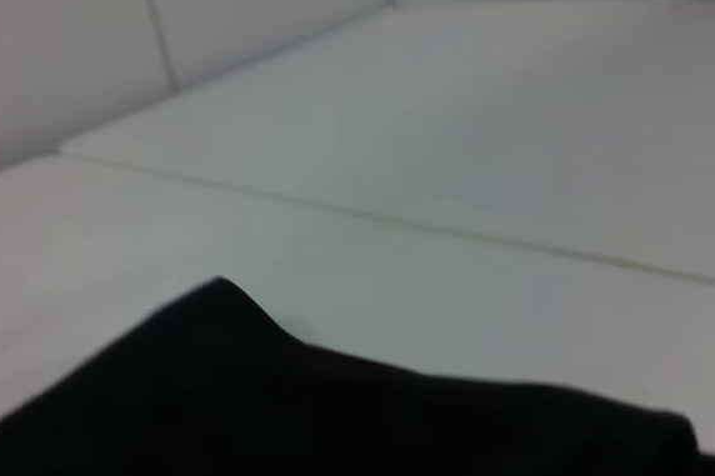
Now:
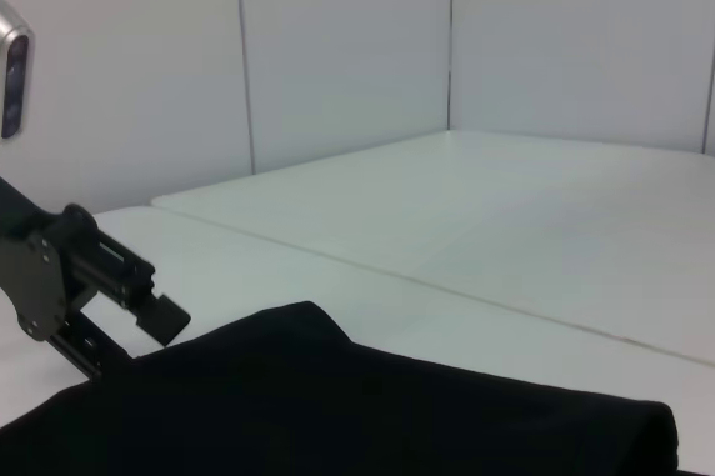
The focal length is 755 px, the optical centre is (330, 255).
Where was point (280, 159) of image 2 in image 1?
[203, 71]
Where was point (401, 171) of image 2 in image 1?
[341, 66]
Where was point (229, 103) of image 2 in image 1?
[129, 15]
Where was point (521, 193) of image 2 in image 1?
[477, 75]
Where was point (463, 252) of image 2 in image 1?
[416, 167]
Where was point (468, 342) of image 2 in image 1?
[431, 297]
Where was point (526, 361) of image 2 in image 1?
[504, 315]
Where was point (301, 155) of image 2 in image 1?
[227, 62]
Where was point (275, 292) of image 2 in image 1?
[200, 256]
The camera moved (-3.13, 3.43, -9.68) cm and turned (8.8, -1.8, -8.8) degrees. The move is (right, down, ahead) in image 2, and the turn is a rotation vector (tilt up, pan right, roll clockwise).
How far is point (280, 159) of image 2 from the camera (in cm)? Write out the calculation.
In image 1: (203, 71)
Lens distortion: small
Corrected for the turn = (203, 71) rotated by (-8.8, 1.8, 8.8) degrees = (250, 176)
Parallax in x = 250 - 280 = -30 px
Pixels from centre = 250 - 330 = -80 px
Depth = (focal length × move right - pixels from centre × move ahead) / parallax = (755 × (-3.13) - (-80) × (-9.68)) / (-30) = (-2363.15 - 774.4) / (-30) = -3137.55 / (-30) = 104.6 cm
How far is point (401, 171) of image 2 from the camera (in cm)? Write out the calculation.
In image 1: (341, 66)
Lens distortion: small
Corrected for the turn = (341, 66) rotated by (-8.8, 1.8, 8.8) degrees = (383, 191)
Parallax in y = 191 - 171 = 20 px
Pixels from centre = 191 - 255 = -64 px
Depth = (focal length × move down - pixels from centre × move ahead) / parallax = (755 × 3.43 - (-64) × (-9.68)) / 20 = (2589.65 - 619.52) / 20 = 1970.13 / 20 = 98.5 cm
